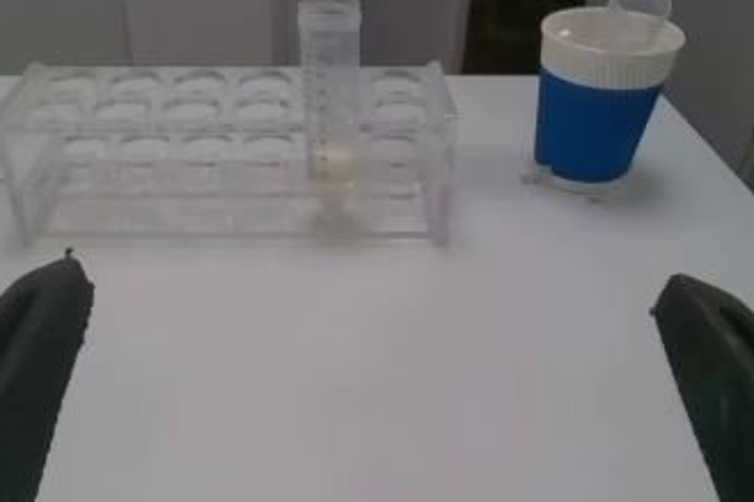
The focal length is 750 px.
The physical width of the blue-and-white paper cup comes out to 0.063 m.
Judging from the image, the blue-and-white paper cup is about 0.100 m long.
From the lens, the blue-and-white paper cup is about 0.407 m away.
